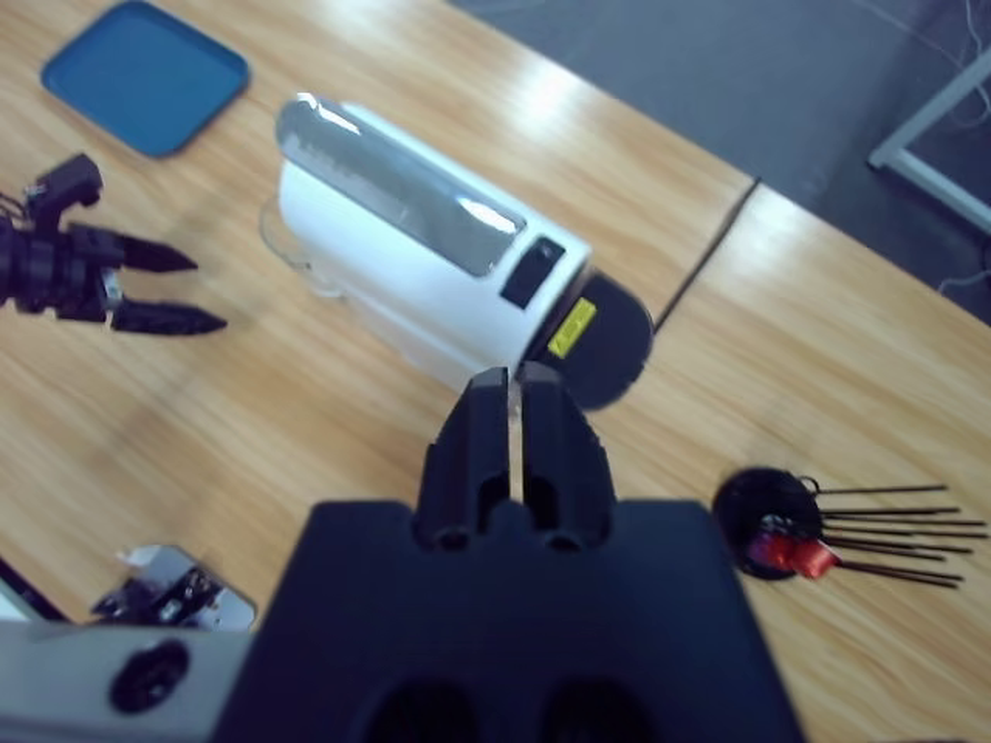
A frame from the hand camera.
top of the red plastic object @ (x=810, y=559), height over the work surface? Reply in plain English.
It reaches 109 millimetres.
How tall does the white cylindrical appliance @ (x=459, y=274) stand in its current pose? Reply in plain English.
Its top is 221 millimetres up.
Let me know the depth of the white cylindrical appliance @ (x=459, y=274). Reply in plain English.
About 274 millimetres.
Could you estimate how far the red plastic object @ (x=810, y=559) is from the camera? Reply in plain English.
About 358 millimetres from the camera.
